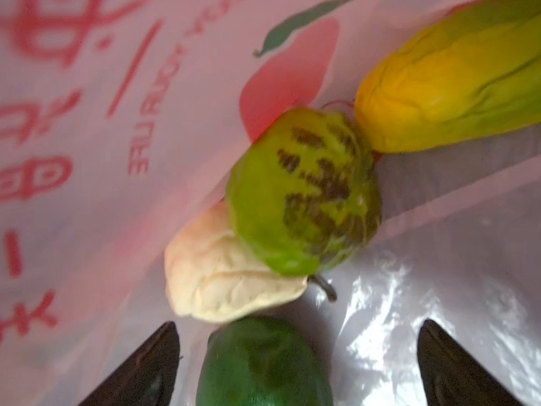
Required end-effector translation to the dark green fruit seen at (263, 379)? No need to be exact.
Left by 14mm; down by 52mm; forward by 16mm.

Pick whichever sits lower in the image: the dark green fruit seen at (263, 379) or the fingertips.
The dark green fruit seen at (263, 379).

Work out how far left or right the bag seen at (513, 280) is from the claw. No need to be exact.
Right by 99mm.

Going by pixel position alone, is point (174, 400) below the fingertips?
Yes.

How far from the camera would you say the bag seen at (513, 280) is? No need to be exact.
125mm.

